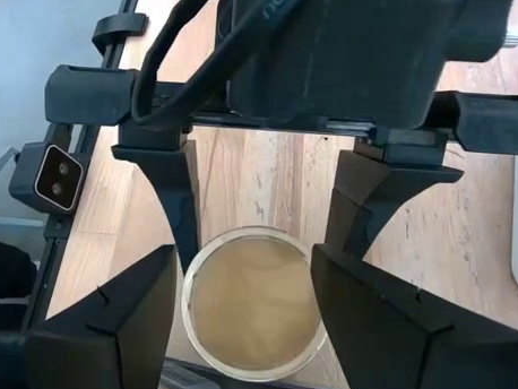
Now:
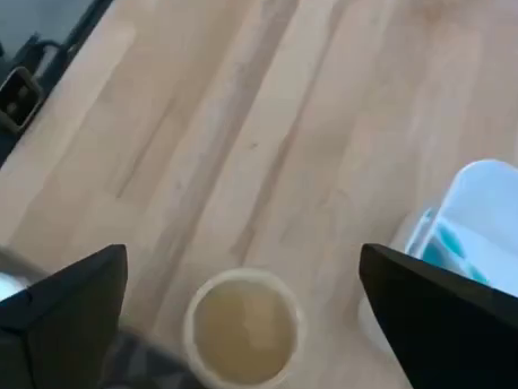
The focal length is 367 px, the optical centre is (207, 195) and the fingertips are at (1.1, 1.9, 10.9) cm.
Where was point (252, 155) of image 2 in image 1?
[329, 148]
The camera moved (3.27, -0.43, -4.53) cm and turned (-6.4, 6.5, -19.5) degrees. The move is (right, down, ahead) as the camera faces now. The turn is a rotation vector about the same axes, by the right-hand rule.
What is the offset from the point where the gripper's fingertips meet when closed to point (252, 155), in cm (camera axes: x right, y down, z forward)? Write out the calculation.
Match in image 1: (329, 148)
Lens distortion: small
With the camera's turn undone = (329, 148) rotated by (6.4, -6.5, 19.5) degrees = (302, 145)
Parallax in x = 302 - 252 = 50 px
Pixels from centre = 302 - 207 = 95 px
Depth = (focal length * move right - pixels from centre * move ahead) / parallax = (367 * 3.27 - 95 * (-4.53)) / 50 = (1200.09 - (-430.35)) / 50 = 1630.44 / 50 = 32.6 cm
Right of the camera = (x - centre x) * depth / focal length = (252 - 207) * 32.6 / 367 = 4.0 cm
Down from the camera = (y - centre y) * depth / focal length = (155 - 195) * 32.6 / 367 = -3.6 cm
Offset = (right, down, depth) - fingertips = (4.0, -3.6, 32.6) - (1.1, 1.9, 10.9) = (2.9, -5.5, 21.7) cm
Between the fingers? no
